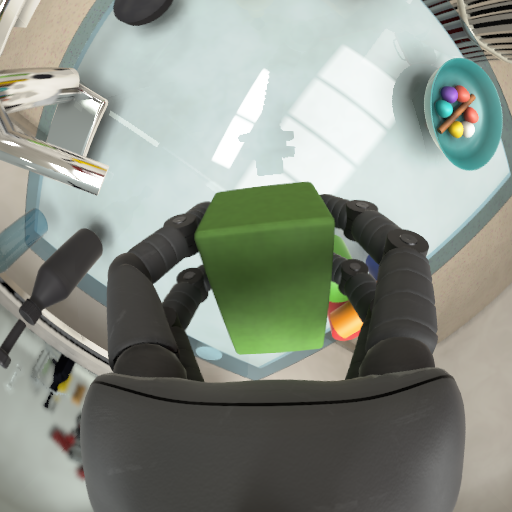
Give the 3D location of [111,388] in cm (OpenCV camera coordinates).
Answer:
(-2.6, 2.4, 3.1)

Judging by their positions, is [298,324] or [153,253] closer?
[153,253]

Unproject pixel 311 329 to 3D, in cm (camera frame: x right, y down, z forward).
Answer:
(3.0, 4.0, 12.0)

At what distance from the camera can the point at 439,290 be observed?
150.4cm

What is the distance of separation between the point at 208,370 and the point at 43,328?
26.04 inches

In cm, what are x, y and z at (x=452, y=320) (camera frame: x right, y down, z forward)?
(208.2, 68.3, 175.2)

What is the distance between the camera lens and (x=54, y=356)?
16.12 inches

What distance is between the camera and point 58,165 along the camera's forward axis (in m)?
0.116

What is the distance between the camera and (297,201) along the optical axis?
0.099m

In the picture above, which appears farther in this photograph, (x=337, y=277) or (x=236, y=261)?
(x=337, y=277)

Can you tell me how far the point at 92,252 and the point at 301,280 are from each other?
15.40 inches

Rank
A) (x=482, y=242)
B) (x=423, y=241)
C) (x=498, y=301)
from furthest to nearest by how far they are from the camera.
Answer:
(x=498, y=301), (x=482, y=242), (x=423, y=241)

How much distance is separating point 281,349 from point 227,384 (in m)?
0.101

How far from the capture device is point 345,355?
1.726 m

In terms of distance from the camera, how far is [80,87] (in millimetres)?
198

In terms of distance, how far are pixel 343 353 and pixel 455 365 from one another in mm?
1504

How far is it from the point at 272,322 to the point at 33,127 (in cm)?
185.5

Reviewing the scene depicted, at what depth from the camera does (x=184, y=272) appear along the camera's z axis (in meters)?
0.131

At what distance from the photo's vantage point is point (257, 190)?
118mm

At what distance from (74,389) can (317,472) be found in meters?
0.692

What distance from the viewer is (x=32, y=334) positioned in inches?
15.37

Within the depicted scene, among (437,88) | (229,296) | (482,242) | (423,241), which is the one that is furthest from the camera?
(482,242)

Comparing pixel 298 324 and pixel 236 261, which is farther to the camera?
pixel 298 324
